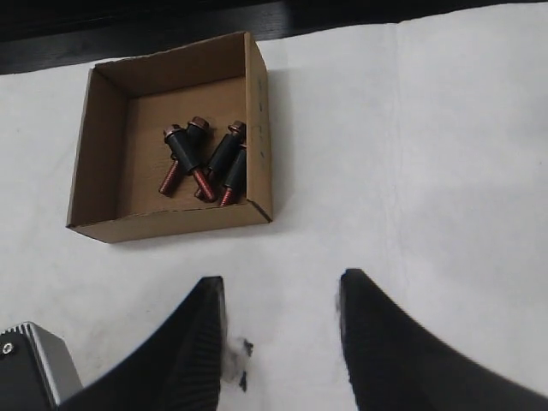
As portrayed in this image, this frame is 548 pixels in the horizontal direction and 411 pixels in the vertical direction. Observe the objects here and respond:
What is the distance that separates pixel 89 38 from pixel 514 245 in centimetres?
46.5

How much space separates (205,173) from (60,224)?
0.482 ft

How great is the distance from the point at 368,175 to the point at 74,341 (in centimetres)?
26.9

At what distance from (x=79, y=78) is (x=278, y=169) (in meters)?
0.260

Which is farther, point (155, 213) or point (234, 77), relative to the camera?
point (234, 77)

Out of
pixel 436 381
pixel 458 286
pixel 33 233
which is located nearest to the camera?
pixel 436 381

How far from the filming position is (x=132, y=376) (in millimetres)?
76

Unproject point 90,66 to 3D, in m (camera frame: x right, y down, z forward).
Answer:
(-0.201, -0.131, 0.456)

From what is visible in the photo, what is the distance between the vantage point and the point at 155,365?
0.261ft

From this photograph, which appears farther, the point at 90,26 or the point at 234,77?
the point at 90,26

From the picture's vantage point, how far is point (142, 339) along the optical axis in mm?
324

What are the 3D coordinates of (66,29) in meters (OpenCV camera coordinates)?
(-0.246, -0.185, 0.494)

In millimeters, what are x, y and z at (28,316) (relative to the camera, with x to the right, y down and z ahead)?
(-211, 110, 359)

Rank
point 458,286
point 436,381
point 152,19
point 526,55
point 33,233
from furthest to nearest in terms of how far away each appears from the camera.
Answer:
point 152,19, point 33,233, point 526,55, point 458,286, point 436,381

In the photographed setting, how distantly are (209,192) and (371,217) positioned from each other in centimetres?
13.0

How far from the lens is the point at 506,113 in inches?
12.26

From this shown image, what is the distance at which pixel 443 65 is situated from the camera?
34.1 cm

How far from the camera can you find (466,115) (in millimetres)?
319

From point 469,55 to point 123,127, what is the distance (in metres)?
0.313

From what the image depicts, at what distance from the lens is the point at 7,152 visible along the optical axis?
0.441m

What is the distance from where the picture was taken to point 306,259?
0.312 metres

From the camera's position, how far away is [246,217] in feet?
1.038
